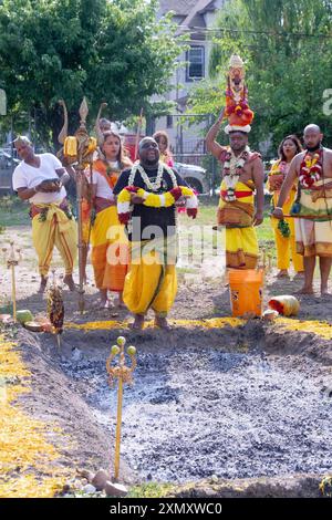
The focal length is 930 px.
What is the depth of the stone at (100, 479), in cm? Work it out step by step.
Edges: (105, 470), (96, 489)
Physical size ≈ 9.9 cm
Size in the image = √((105 - 96)² + (489 - 470)²) = 21 px
Depth = focal length · physical size / size in the image = 930 · 9.9 / 21 = 438.4 cm
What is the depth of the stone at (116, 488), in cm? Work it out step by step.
Edges: (104, 487), (127, 493)
Physical size ≈ 11.4 cm
Size in the image = √((127 - 104)² + (493 - 487)²) = 24 px
Depth = focal length · physical size / size in the image = 930 · 11.4 / 24 = 441.8 cm
